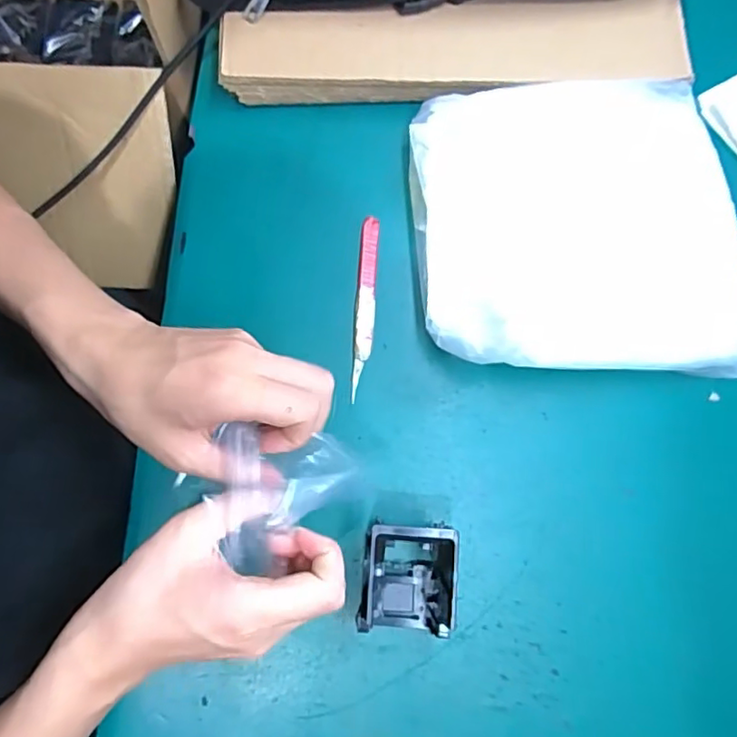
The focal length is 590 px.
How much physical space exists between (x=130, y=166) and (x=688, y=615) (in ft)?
1.919

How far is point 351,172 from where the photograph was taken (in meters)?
0.484

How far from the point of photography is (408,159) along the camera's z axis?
473mm

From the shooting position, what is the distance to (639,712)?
1.376 feet

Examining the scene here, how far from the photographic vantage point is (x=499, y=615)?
42.7 cm

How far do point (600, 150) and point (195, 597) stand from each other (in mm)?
430

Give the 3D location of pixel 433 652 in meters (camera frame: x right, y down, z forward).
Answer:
(0.046, 0.203, 0.421)

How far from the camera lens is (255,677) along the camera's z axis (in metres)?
0.410

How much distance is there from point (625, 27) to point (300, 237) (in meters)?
0.311

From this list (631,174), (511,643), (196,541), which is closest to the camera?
(196,541)

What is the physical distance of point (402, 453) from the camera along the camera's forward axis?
1.458 ft

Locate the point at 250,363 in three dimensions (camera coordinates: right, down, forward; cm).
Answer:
(-6.2, -0.3, 30.5)

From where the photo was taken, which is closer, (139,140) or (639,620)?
(639,620)

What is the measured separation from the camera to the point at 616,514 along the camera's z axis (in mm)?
450

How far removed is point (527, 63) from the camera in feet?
1.537

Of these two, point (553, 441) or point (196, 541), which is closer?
point (196, 541)

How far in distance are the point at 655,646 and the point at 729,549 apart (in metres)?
0.093

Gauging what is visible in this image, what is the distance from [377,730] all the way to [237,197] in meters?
0.417

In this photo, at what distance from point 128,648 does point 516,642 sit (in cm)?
27.0

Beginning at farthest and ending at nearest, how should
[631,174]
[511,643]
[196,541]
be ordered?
[631,174] → [511,643] → [196,541]

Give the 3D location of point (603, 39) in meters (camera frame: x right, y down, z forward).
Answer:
(0.186, -0.261, 0.474)

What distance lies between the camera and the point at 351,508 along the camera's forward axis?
0.433 m
